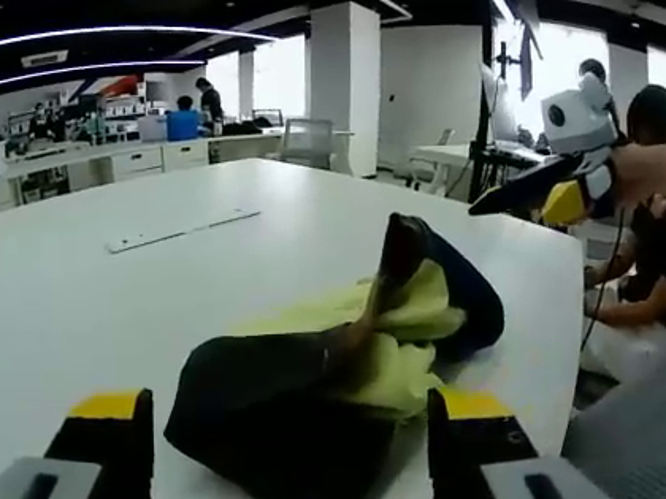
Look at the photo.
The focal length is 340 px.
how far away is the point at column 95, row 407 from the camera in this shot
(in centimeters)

around 7.6 cm

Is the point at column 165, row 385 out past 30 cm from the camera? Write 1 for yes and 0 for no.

0

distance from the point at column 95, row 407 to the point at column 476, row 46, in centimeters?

around 542.3 cm

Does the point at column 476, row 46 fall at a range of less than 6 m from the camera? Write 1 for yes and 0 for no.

1

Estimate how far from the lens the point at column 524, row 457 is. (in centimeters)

around 6.0 cm

